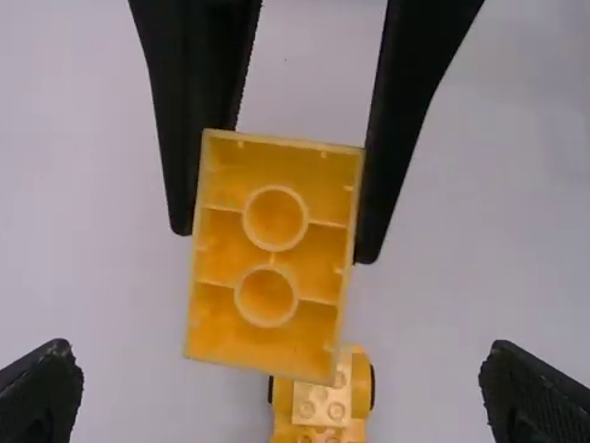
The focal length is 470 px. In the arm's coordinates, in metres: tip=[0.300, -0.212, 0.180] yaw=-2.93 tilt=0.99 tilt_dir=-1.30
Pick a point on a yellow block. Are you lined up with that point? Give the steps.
Yellow block: at (275, 251)
Going straight down, the gripper lands at: (277, 367)
Offset right in the picture: about 0.001 m
Offset up in the picture: about 0.019 m
Picture right, in the arm's axes = (cos(yaw), sin(yaw)) = (cos(-2.93), sin(-2.93)) = (-0.978, -0.210)
Picture up, in the arm's axes = (-sin(yaw), cos(yaw)) = (0.210, -0.978)
Move = offset right * picture right + offset up * picture up = 0.001 * (-0.978, -0.210) + 0.019 * (0.210, -0.978) = (0.003, -0.019) m
Target = tip + move = (0.300, -0.212) + (0.003, -0.019) = (0.303, -0.231) m
Length of the move = sqrt(0.003^2 + (-0.019)^2) = 0.019 m
Lined up (within 0.02 m)? 0.019 < 0.02, so yes
